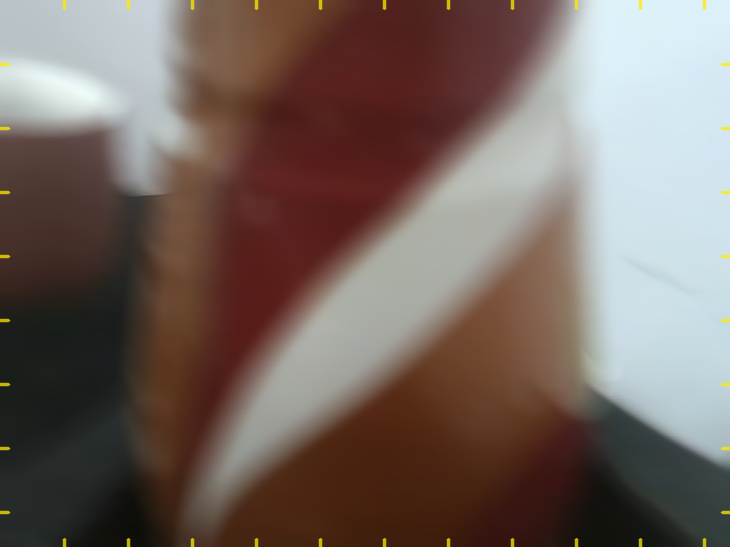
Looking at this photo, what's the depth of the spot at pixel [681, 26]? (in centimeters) 40.8 centimeters.
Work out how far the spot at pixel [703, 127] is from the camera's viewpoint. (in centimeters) 41.9 centimeters.
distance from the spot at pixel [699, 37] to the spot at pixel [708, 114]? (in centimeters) 5.6 centimeters.
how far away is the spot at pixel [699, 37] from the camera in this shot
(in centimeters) 40.6 centimeters.
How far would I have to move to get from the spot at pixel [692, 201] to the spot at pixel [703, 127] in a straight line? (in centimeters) 5.7 centimeters.
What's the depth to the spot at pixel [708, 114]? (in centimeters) 41.6 centimeters.
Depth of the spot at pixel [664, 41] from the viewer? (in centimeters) 41.3 centimeters.
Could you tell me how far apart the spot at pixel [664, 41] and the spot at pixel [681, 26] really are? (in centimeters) 1.4 centimeters.
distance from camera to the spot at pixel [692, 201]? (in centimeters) 43.8 centimeters.
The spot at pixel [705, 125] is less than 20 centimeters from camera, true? No.
